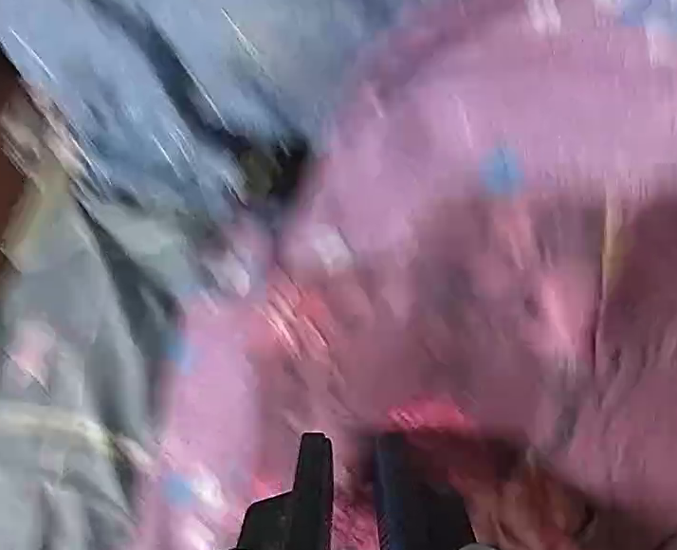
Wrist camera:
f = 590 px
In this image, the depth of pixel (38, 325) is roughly 0.52 m.
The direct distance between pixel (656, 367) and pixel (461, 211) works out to 0.12 m.
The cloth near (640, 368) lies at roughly 0.14 m from the camera.
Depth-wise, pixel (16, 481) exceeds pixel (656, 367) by 0.28 m.
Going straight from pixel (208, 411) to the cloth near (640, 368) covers 0.28 m.
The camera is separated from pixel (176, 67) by 0.46 m.
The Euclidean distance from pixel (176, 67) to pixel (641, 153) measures 0.39 m.
